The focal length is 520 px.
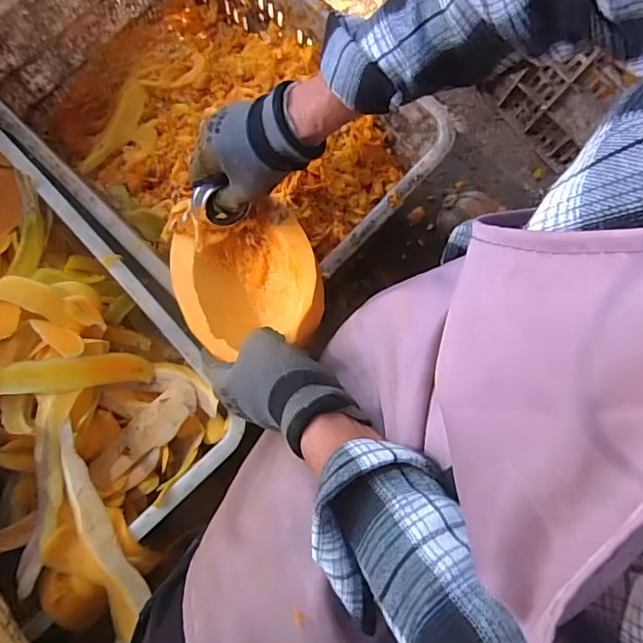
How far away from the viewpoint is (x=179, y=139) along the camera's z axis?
620 mm

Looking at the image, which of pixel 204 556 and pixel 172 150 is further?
pixel 172 150

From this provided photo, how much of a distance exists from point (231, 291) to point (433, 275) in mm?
214

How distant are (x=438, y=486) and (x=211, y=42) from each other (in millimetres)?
669

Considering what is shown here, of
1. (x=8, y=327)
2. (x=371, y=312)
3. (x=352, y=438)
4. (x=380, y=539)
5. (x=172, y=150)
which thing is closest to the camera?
(x=380, y=539)

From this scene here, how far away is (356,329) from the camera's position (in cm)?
40.9

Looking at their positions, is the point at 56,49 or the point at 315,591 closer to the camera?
the point at 315,591

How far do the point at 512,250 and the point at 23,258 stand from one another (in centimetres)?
50.9

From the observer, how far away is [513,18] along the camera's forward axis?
1.030ft

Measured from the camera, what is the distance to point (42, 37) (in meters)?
0.646

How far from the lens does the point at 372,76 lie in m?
0.368

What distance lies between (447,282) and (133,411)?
0.342 metres

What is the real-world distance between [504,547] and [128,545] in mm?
355

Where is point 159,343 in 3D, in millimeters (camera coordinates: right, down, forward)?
(-171, 23, 539)

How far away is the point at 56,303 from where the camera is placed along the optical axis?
474 millimetres

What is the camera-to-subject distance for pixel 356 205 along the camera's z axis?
25.72 inches

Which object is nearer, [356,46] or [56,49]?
[356,46]

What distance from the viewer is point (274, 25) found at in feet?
2.093

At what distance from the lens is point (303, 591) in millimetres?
323

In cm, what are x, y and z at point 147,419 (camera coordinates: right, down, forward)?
(-17.5, 9.8, 51.6)

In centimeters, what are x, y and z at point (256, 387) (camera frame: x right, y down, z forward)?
(-4.7, 4.7, 37.2)

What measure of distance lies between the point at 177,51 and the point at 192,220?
325 millimetres

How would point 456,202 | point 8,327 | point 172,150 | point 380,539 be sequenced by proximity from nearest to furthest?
point 380,539 < point 8,327 < point 172,150 < point 456,202
